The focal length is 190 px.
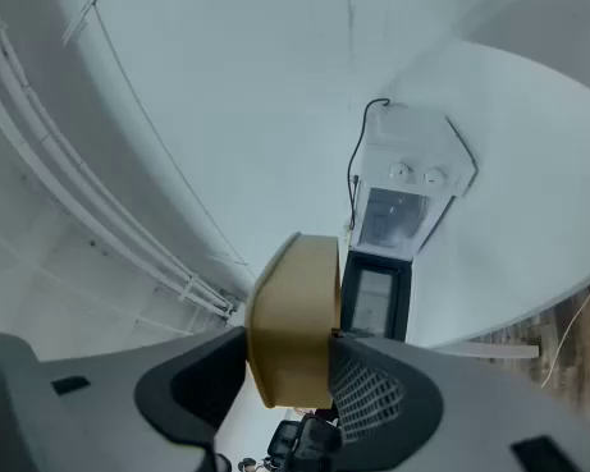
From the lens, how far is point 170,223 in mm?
2152

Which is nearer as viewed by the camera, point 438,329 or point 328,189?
point 438,329

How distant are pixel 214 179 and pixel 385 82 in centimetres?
111.5

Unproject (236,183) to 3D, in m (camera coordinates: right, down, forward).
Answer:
(-0.377, -0.338, 1.181)

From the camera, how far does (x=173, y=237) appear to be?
2522 millimetres

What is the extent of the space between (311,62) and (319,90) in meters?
0.103

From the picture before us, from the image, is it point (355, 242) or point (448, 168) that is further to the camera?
point (355, 242)

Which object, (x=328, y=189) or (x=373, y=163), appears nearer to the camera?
(x=373, y=163)

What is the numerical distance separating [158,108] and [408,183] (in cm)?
126.4

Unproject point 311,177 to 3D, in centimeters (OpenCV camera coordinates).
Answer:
(8.6, -29.9, 95.6)

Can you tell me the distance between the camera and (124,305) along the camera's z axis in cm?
233.5

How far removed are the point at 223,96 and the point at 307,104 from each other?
1.251 ft

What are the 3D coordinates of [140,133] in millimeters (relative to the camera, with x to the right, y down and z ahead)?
(-1077, -718, 1023)

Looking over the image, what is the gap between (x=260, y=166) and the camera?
1000mm

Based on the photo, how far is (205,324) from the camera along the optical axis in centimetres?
385.6

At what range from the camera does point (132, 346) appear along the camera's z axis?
2.410m

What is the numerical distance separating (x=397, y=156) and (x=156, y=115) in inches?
49.52

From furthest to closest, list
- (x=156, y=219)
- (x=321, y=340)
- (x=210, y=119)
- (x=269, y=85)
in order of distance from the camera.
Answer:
(x=156, y=219)
(x=210, y=119)
(x=269, y=85)
(x=321, y=340)

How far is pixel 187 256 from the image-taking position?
3001 millimetres

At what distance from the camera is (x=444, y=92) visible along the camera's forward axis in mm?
439

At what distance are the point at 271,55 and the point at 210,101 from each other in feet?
1.242

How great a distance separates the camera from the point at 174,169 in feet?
4.105

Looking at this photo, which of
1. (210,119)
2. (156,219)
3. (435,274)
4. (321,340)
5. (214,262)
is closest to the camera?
(321,340)
